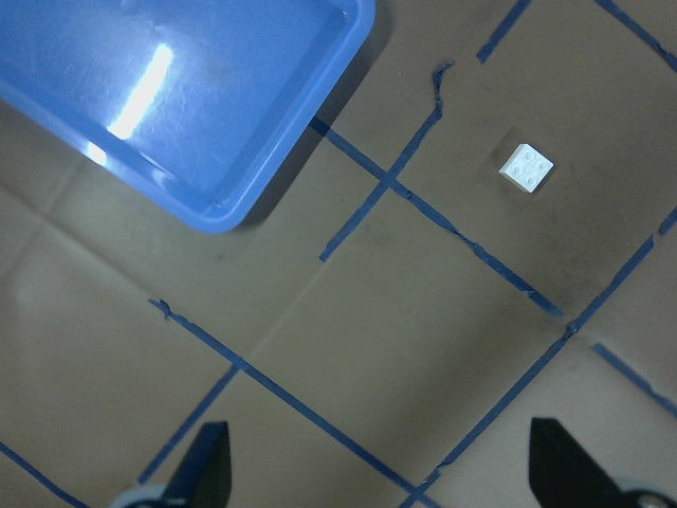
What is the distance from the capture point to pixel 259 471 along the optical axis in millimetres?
529

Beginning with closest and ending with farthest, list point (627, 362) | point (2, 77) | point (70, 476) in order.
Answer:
point (2, 77), point (627, 362), point (70, 476)

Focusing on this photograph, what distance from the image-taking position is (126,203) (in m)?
0.482

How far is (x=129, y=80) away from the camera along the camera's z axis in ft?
1.510

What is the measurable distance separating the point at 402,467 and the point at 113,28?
1.703 feet

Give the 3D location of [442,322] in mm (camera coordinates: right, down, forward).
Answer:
(102, 68, 492)

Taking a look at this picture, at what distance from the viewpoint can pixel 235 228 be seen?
1.581ft

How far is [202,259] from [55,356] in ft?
0.630

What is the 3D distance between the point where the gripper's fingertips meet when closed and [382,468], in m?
0.402

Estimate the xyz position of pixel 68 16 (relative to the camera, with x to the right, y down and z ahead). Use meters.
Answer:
(-0.252, -0.220, 0.452)

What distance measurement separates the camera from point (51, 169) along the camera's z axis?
479 millimetres

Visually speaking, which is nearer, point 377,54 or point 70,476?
point 377,54

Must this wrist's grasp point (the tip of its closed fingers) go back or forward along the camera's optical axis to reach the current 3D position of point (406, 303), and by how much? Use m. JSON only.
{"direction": "forward", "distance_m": 0.329}

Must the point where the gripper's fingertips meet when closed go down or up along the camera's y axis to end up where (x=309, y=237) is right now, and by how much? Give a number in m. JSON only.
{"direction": "up", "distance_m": 0.074}

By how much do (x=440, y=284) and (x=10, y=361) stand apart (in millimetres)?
457

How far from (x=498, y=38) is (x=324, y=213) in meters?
0.224

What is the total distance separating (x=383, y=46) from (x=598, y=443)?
454 millimetres

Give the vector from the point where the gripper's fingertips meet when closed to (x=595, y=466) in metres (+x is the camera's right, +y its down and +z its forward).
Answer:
(0.049, -0.007, -0.043)

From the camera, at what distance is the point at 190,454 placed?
12.5 centimetres

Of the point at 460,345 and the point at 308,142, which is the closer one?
the point at 308,142

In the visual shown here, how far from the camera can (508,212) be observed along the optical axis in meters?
0.470

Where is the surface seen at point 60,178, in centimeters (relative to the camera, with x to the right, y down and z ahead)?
(-27.4, -7.4, 48.0)

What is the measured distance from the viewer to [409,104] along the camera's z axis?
1.493ft

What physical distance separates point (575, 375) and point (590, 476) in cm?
43.1

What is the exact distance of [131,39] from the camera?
45.3 centimetres

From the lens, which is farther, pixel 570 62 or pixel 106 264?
pixel 106 264

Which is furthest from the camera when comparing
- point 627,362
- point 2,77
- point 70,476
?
point 70,476
